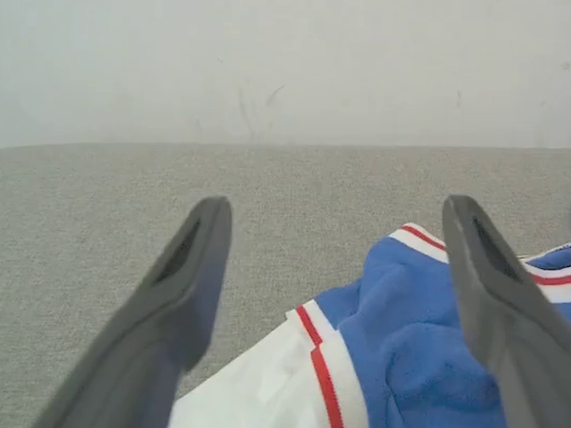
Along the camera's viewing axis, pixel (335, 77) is 60 centimetres out.
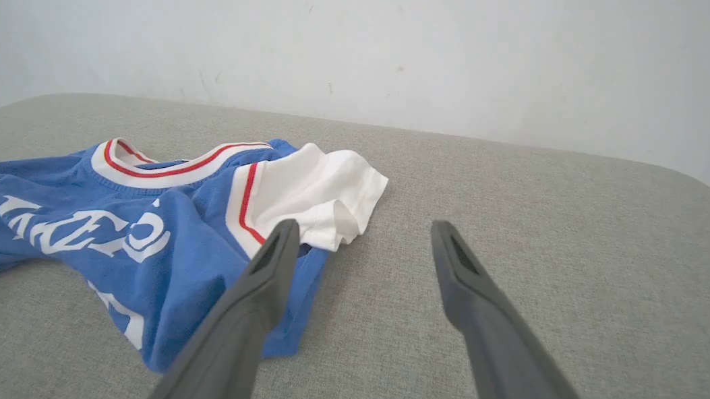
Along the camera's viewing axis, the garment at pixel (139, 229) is 20 centimetres out.
